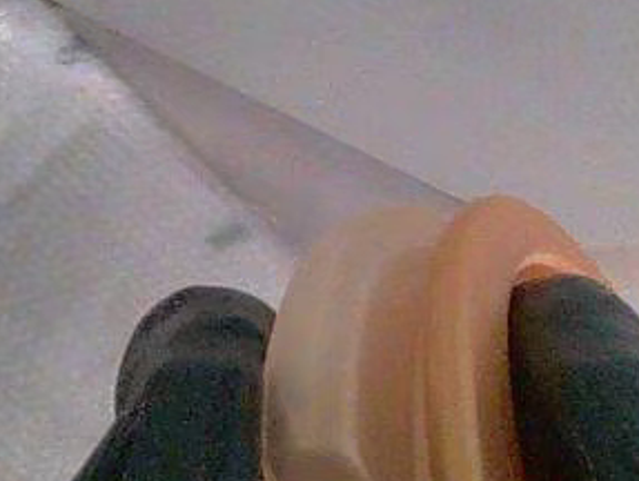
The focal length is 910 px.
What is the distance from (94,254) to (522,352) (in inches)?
23.10

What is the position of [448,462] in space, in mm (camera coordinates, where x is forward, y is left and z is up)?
(66, -9, -16)

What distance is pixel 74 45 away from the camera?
64.5cm

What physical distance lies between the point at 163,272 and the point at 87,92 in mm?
137

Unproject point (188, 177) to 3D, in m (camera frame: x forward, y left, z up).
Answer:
(0.649, 0.093, 0.044)

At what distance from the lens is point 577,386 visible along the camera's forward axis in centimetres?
6.7

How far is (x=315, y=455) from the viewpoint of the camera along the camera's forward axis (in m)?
0.068

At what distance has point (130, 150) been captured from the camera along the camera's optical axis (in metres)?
0.644

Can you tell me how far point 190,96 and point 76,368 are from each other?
0.684 ft

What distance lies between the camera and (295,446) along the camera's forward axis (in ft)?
0.226

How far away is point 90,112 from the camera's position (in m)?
0.643

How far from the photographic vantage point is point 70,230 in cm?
63.4

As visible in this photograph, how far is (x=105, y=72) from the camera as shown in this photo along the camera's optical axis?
0.646 meters

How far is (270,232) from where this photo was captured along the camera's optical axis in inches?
25.82

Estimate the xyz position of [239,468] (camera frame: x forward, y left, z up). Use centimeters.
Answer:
(6.4, 0.6, -1.6)
